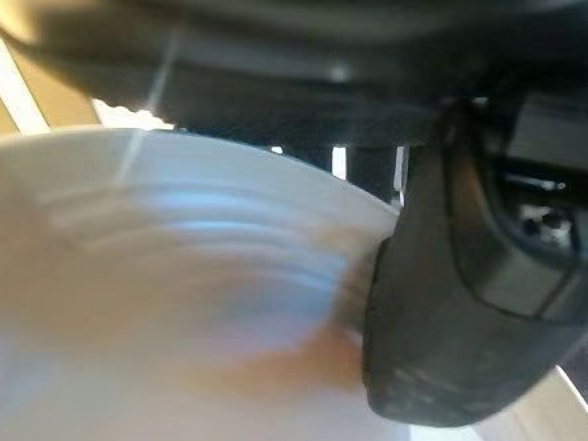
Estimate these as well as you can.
Question: Depth estimate for the surface at (246, 421), please. Reply in plain English.
Answer: Seen from the camera, the surface at (246, 421) lies at a depth of 97 millimeters.

Question: The surface at (24, 284) — depth? Reply in plain English.
Answer: From the lens, the surface at (24, 284) is about 84 millimeters away.

Question: how far is the surface at (198, 408) from the surface at (92, 399) in real life
Reply in plain English.
Answer: The surface at (92, 399) and the surface at (198, 408) are 22 millimeters apart.

Question: The surface at (92, 399): more than 50 millimeters from the lens or not? (yes/no)
Answer: yes

